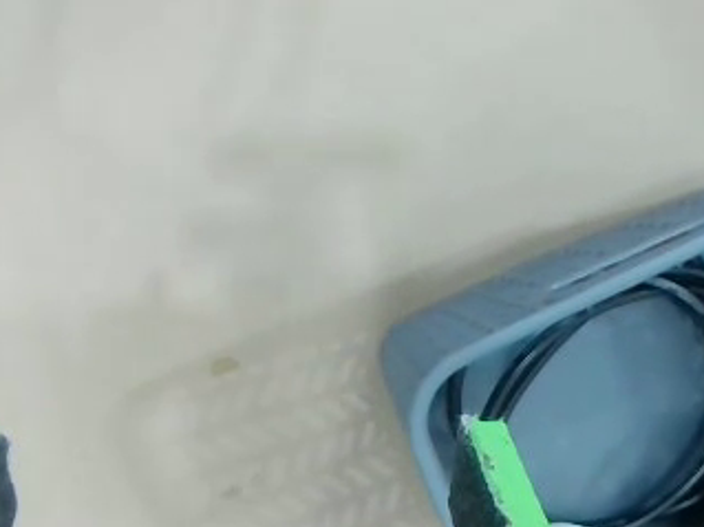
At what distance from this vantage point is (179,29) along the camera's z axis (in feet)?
1.12

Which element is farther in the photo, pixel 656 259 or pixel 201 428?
pixel 201 428

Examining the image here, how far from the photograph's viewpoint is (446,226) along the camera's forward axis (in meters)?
0.35

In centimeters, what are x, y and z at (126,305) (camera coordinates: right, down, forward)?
(-10.2, 1.9, 35.2)

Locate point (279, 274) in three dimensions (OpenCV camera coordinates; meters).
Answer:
(-0.032, 0.005, 0.353)

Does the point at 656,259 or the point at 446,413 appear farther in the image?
the point at 446,413

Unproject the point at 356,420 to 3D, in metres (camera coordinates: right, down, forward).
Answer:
(0.001, 0.071, 0.360)

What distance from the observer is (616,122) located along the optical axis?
35.3cm

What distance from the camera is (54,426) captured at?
35.5 centimetres

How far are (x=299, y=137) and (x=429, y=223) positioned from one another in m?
0.07

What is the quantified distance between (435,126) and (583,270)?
0.344 feet

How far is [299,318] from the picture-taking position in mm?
355

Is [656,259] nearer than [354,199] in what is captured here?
Yes

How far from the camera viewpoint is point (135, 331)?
35.3 centimetres

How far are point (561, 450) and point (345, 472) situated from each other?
0.10 meters

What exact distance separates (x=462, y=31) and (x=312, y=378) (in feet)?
0.56

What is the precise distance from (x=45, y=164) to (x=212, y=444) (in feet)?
0.48

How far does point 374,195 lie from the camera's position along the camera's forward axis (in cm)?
35.2

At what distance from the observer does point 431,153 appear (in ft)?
1.15

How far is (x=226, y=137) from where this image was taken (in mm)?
347

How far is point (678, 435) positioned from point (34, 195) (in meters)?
0.33
